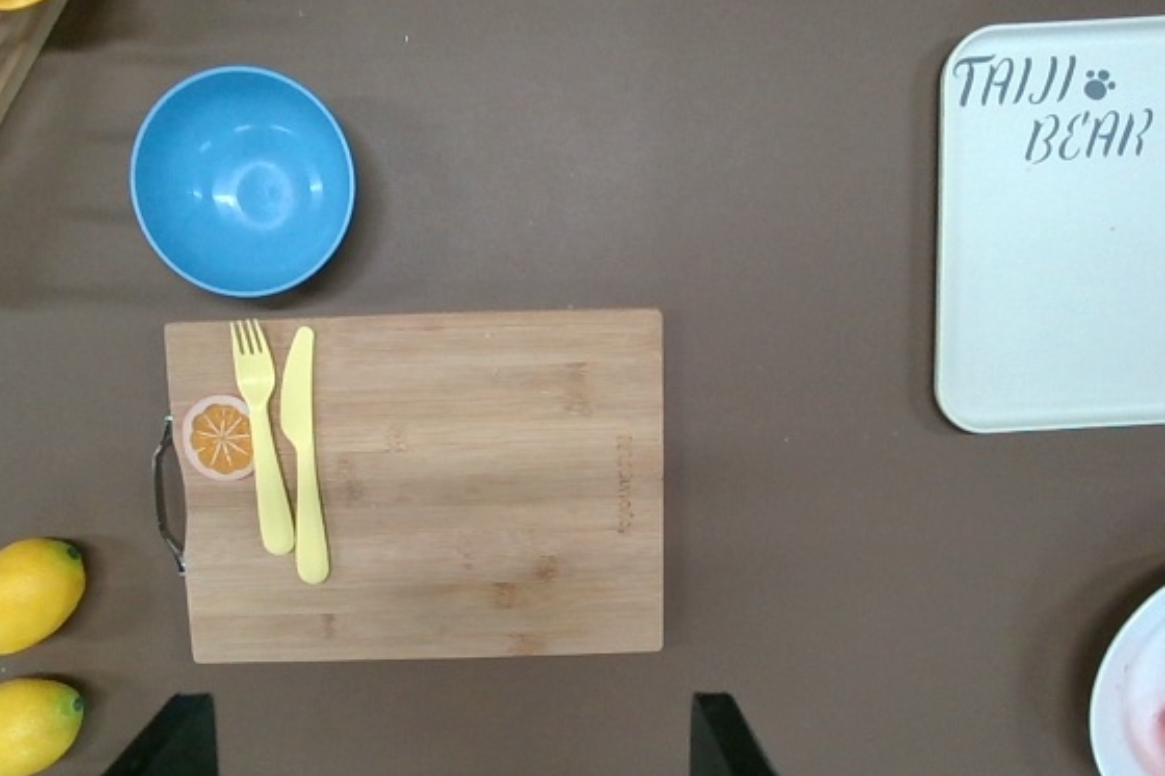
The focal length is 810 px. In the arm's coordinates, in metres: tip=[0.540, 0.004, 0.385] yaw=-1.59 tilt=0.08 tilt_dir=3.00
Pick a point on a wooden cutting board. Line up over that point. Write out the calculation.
Wooden cutting board: at (492, 440)
Spot straight below the gripper: (496, 406)
Error right in the image ≈ -0.004 m
Error up in the image ≈ -0.022 m
Image right, in the arm's axes = (cos(yaw), sin(yaw)) = (cos(-1.59), sin(-1.59)) = (-0.019, -1.000)
Image up, in the arm's axes = (-sin(yaw), cos(yaw)) = (1.000, -0.019)
Move = error right × image right + error up × image up = -0.004 × (-0.019, -1.000) + (-0.022) × (1.000, -0.019) = (-0.022, 0.004) m
Target = tip + move = (0.540, 0.004) + (-0.022, 0.004) = (0.518, 0.008) m
Length of the move = √((-0.022)² + 0.004²) = 0.022 m
Lined up already (within 0.02 m)? 0.022 ≥ 0.02, so no
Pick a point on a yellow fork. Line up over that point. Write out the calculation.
Yellow fork: at (256, 377)
Spot straight below the gripper: (496, 406)
Error right in the image ≈ -0.157 m
Error up in the image ≈ 0.023 m
Image right, in the arm's axes = (cos(yaw), sin(yaw)) = (cos(-1.59), sin(-1.59)) = (-0.019, -1.000)
Image up, in the arm's axes = (-sin(yaw), cos(yaw)) = (1.000, -0.019)
Move = error right × image right + error up × image up = -0.157 × (-0.019, -1.000) + 0.023 × (1.000, -0.019) = (0.026, 0.157) m
Target = tip + move = (0.540, 0.004) + (0.026, 0.157) = (0.566, 0.161) m
Length of the move = √(0.026² + 0.157²) = 0.159 m
Lined up already (within 0.02 m)? 0.159 ≥ 0.02, so no
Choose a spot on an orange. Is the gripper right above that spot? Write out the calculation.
Orange: at (215, 429)
Spot straight below the gripper: (496, 406)
Error right in the image ≈ -0.189 m
Error up in the image ≈ -0.013 m
Image right, in the arm's axes = (cos(yaw), sin(yaw)) = (cos(-1.59), sin(-1.59)) = (-0.019, -1.000)
Image up, in the arm's axes = (-sin(yaw), cos(yaw)) = (1.000, -0.019)
Move = error right × image right + error up × image up = -0.189 × (-0.019, -1.000) + (-0.013) × (1.000, -0.019) = (-0.009, 0.189) m
Target = tip + move = (0.540, 0.004) + (-0.009, 0.189) = (0.531, 0.193) m
Length of the move = √((-0.009)² + 0.189²) = 0.189 m
Lined up (within 0.02 m)? 0.189 ≥ 0.02, so no
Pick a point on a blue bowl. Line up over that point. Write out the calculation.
Blue bowl: at (242, 177)
Spot straight below the gripper: (496, 406)
Error right in the image ≈ -0.162 m
Error up in the image ≈ 0.152 m
Image right, in the arm's axes = (cos(yaw), sin(yaw)) = (cos(-1.59), sin(-1.59)) = (-0.019, -1.000)
Image up, in the arm's axes = (-sin(yaw), cos(yaw)) = (1.000, -0.019)
Move = error right × image right + error up × image up = -0.162 × (-0.019, -1.000) + 0.152 × (1.000, -0.019) = (0.155, 0.159) m
Target = tip + move = (0.540, 0.004) + (0.155, 0.159) = (0.695, 0.163) m
Length of the move = √(0.155² + 0.159²) = 0.222 m
Lined up already (within 0.02 m)? 0.222 ≥ 0.02, so no
